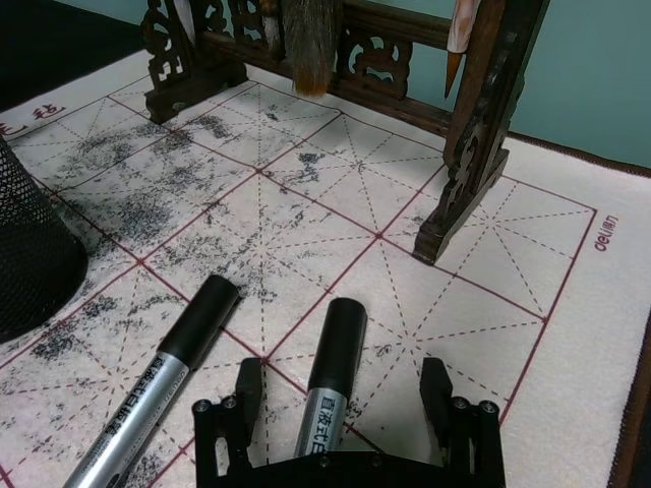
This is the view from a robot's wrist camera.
depth of the point at (417, 247)
Answer:
22.7 centimetres
Checking: how far is the point at (393, 18) from my camera right now?
Answer:
20.5 centimetres
For this image, determine the depth of the marker at (339, 337).
Answer:
18.2 centimetres
